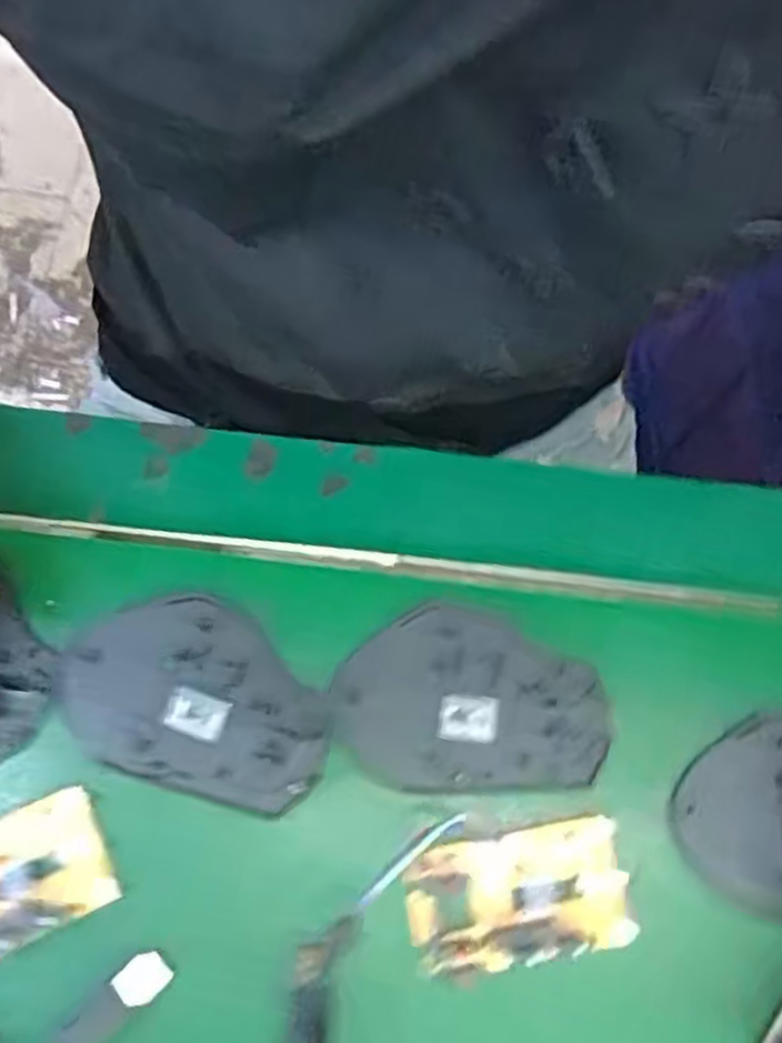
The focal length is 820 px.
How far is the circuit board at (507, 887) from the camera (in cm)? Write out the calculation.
Opposite edges: (406, 918), (630, 877)
True size ≈ 8.5 cm
Size in pixels = sqrt((630 - 406)^2 + (918 - 877)^2) = 228 px
Distance from the camera = focal length * true size / size in pixels = 820 * 8.5 / 228 = 30.6 cm
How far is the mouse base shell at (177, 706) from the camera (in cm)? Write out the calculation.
Opposite edges: (58, 701), (326, 703)
True size ≈ 10.9 cm
Size in pixels = sqrt((326 - 58)^2 + (703 - 701)^2) = 268 px
Distance from the camera = focal length * true size / size in pixels = 820 * 10.9 / 268 = 33.4 cm
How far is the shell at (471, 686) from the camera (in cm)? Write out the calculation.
Opposite edges: (331, 698), (607, 698)
True size ≈ 11.3 cm
Size in pixels = 607 - 331 = 276 px
Distance from the camera = focal length * true size / size in pixels = 820 * 11.3 / 276 = 33.6 cm
